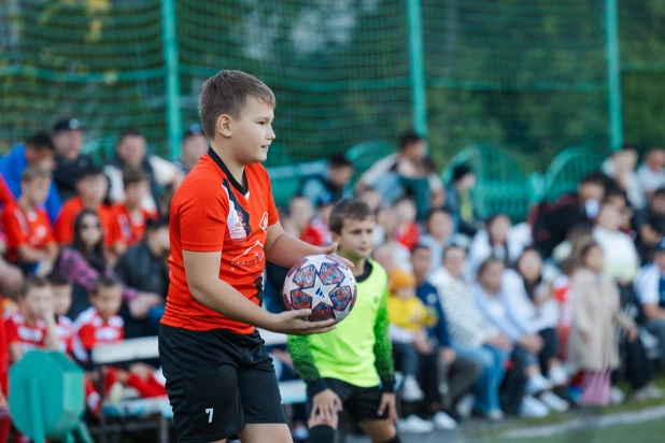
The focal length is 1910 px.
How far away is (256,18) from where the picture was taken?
22.7m

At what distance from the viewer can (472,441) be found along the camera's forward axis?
1546 cm

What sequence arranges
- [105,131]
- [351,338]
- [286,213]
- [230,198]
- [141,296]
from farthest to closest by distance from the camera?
[105,131]
[286,213]
[141,296]
[351,338]
[230,198]

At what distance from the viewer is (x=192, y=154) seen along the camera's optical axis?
17.0 metres

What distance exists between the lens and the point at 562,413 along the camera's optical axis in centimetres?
1817

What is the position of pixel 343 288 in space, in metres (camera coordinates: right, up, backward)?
(0.05, -0.29, -8.16)

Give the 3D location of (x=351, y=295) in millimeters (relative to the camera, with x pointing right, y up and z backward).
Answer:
(81, -318, -8235)

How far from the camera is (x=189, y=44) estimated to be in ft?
68.4

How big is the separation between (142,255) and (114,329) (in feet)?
3.09

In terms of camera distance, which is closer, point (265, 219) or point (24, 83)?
point (265, 219)

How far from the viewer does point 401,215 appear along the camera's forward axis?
1879cm

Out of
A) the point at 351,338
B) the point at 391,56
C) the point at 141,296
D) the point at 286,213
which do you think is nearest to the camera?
the point at 351,338

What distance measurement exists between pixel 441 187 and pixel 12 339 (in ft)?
26.6

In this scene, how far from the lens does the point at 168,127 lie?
19667 millimetres

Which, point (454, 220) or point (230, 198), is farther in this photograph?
point (454, 220)

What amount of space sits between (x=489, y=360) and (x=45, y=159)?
4.57m

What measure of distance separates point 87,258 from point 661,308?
25.2ft

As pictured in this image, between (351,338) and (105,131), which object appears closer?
(351,338)

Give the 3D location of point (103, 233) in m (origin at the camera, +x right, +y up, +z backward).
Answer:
(-1.86, -0.10, -15.55)

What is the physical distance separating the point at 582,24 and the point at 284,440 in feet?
72.8

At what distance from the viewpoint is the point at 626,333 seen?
19.6 meters

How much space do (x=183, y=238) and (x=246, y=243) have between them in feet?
1.35

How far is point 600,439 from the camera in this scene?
15.6m
